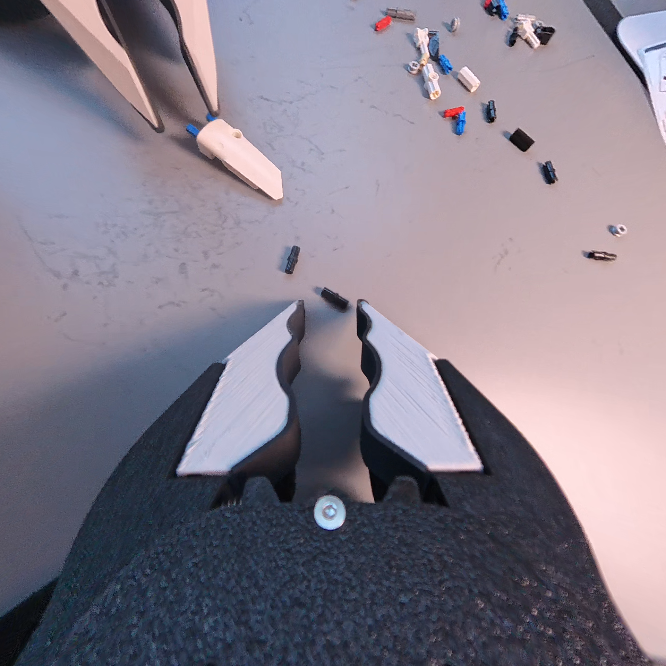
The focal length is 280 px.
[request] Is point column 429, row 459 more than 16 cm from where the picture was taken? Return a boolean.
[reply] false
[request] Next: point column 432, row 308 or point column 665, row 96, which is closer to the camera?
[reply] point column 432, row 308
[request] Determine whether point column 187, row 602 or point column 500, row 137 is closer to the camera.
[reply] point column 187, row 602
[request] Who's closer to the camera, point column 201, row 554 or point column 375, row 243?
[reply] point column 201, row 554
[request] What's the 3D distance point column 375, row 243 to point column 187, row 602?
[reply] 16.7 cm
